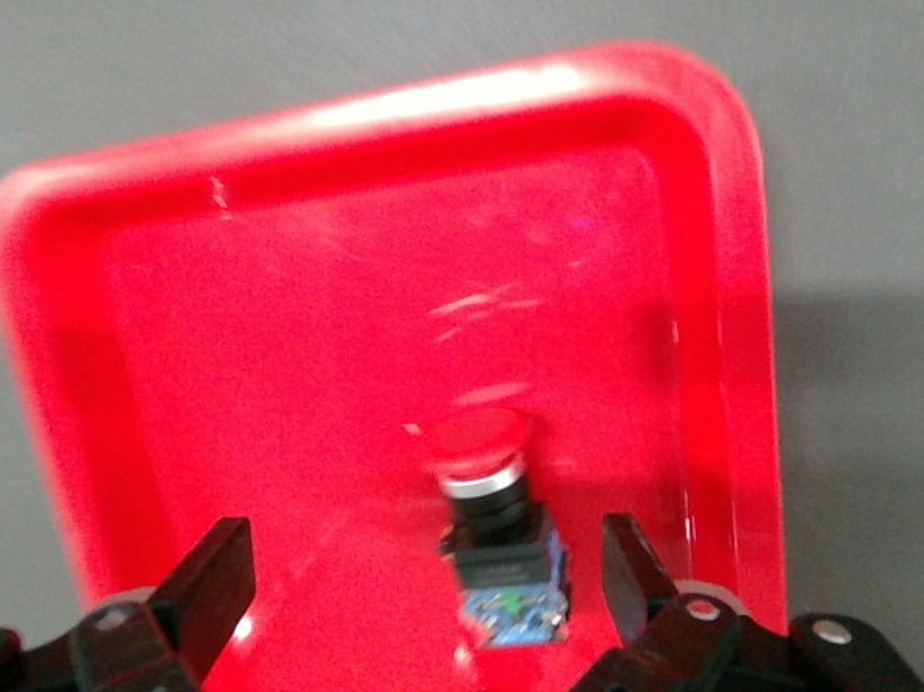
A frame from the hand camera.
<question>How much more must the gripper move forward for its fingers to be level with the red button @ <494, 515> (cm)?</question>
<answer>Estimated 3.4 cm.</answer>
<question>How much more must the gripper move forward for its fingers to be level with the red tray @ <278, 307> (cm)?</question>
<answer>Estimated 7.0 cm.</answer>
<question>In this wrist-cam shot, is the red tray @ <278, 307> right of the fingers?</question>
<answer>No.</answer>
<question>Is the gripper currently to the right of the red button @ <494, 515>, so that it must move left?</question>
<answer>No.</answer>
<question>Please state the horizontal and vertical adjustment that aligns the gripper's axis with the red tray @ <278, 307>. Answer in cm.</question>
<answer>Go 6.2 cm to the left and 6.5 cm up.</answer>
